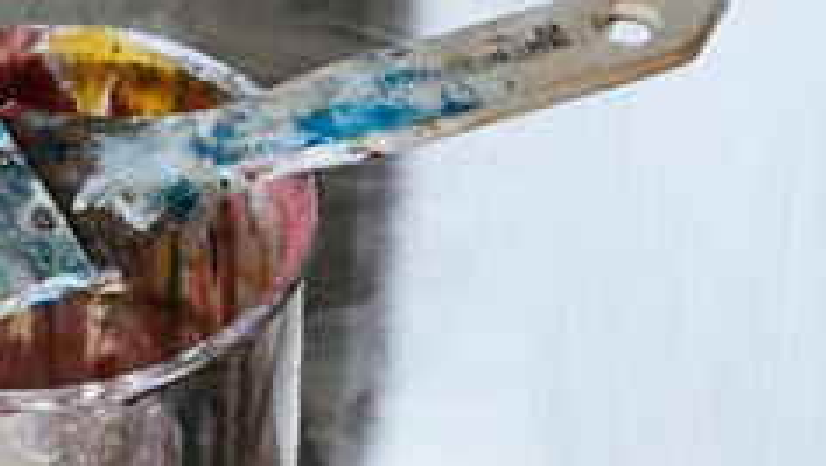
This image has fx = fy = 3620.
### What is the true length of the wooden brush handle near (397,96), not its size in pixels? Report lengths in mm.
124 mm.

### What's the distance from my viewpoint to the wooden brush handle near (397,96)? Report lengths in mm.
661 mm.

